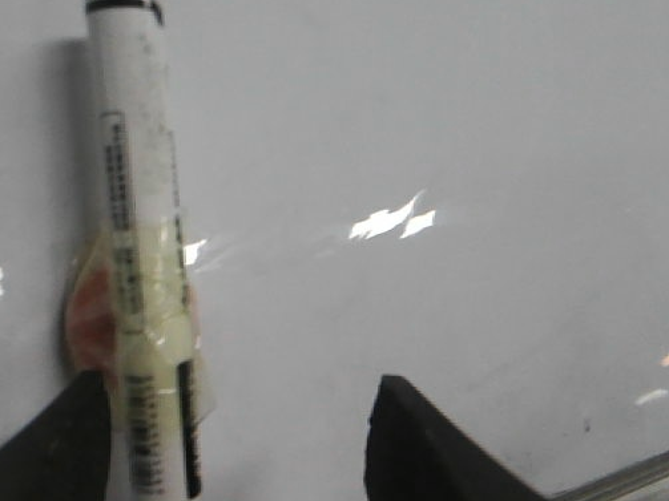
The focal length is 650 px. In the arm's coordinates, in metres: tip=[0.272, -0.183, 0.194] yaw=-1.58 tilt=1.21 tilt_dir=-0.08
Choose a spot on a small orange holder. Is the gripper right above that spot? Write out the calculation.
Small orange holder: at (89, 320)
Where the gripper would land: (214, 487)
Offset right in the picture ~ -0.030 m
Offset up in the picture ~ 0.020 m
Picture right, in the arm's axes = (cos(yaw), sin(yaw)) = (cos(-1.58), sin(-1.58)) = (-0.009, -1.000)
Picture up, in the arm's axes = (-sin(yaw), cos(yaw)) = (1.000, -0.009)
Move = offset right * picture right + offset up * picture up = -0.030 * (-0.009, -1.000) + 0.020 * (1.000, -0.009) = (0.020, 0.030) m
Goal = tip + move = (0.272, -0.183) + (0.020, 0.030) = (0.292, -0.153) m
Length of the move = sqrt(0.020**2 + 0.030**2) = 0.036 m
Lined up (within 0.02 m)? 0.036 >= 0.02, so no
